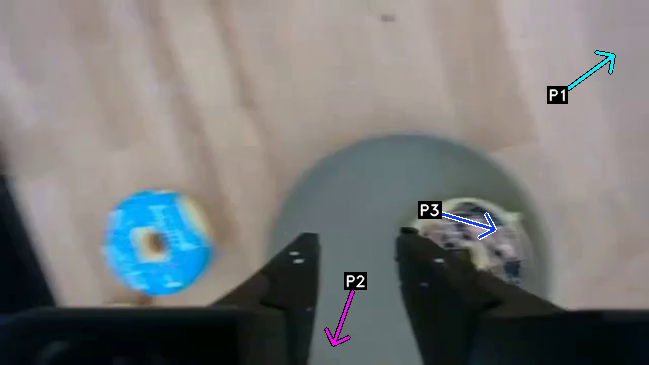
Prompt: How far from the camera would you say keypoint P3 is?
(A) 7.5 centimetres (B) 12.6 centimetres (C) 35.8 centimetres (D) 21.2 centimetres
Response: D

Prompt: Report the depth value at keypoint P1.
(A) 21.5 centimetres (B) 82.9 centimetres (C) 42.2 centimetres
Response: A

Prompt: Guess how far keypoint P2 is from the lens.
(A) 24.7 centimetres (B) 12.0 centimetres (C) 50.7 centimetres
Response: A

